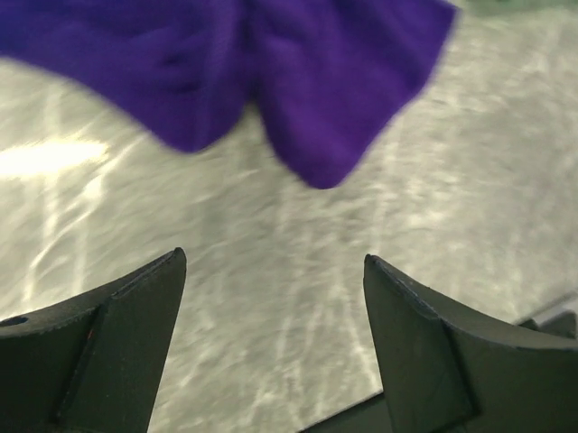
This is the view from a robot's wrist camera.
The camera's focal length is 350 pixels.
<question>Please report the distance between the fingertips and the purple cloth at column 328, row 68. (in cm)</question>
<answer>22.3</answer>
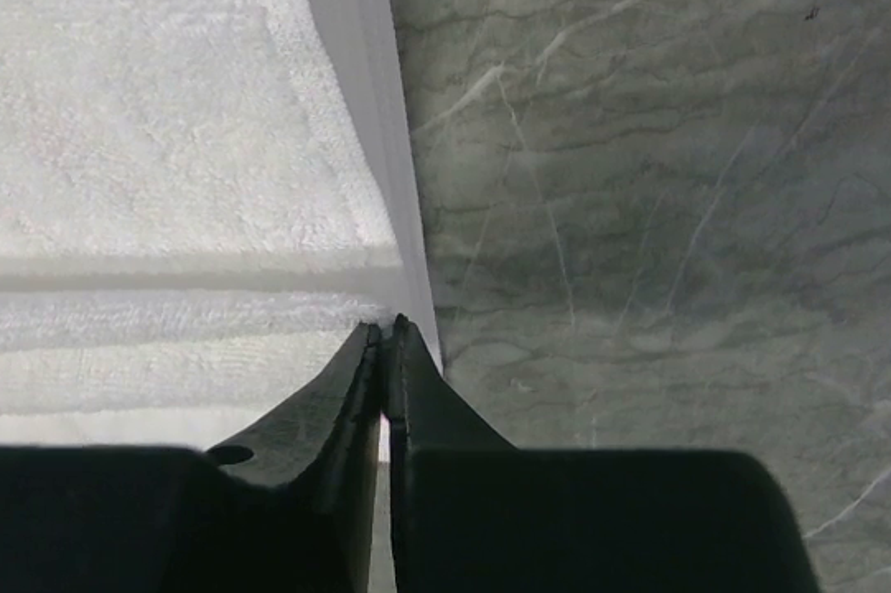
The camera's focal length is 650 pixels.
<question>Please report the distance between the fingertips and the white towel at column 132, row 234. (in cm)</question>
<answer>7.4</answer>
